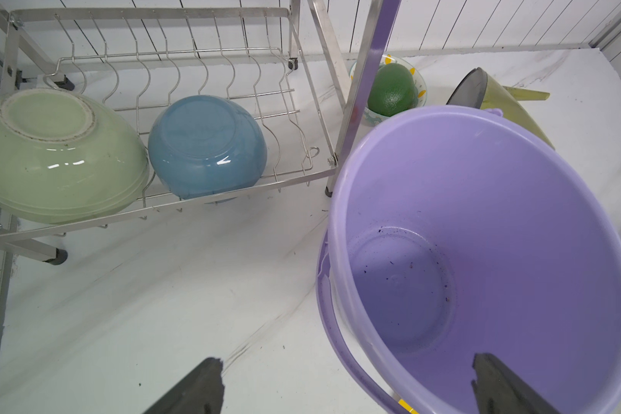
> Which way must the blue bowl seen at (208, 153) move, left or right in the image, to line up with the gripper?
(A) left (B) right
B
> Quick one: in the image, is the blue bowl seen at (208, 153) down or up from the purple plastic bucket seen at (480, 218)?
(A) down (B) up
B
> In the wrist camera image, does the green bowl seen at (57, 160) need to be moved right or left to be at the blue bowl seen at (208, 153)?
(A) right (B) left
A
